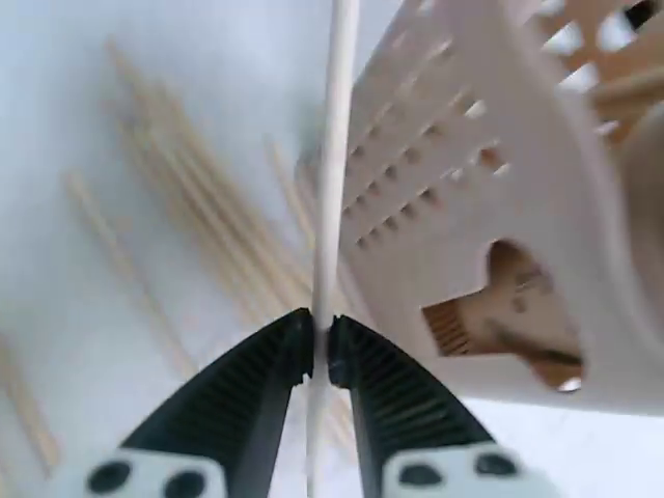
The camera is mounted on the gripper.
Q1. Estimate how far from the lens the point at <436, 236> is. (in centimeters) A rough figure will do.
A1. 17 centimeters

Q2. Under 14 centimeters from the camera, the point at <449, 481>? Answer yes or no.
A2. yes

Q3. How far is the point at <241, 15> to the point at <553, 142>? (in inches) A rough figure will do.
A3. 8 inches

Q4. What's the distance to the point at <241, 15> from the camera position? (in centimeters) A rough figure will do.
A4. 27 centimeters

